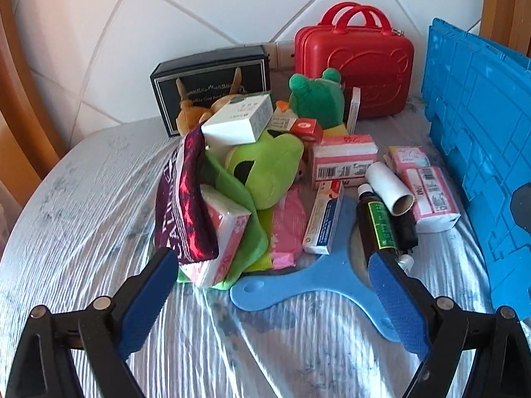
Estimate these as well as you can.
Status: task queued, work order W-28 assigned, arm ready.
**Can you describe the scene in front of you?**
I see a pile of mixed items on a surface covered with shiny silvery fabric, including plush toys, small boxes, a dark bottle and a blue plastic object. A red case with handles and a black box sit at the back, and a large blue textured object stands on the right. My two gripper fingers reach in from the bottom of the view.

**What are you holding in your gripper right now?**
I'm not holding anything; my gripper fingers are open with nothing gripped between them.

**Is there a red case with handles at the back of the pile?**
Yes, a red case with handles is at the back.

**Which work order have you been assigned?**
Work order W-28.

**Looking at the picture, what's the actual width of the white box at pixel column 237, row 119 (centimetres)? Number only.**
10.2

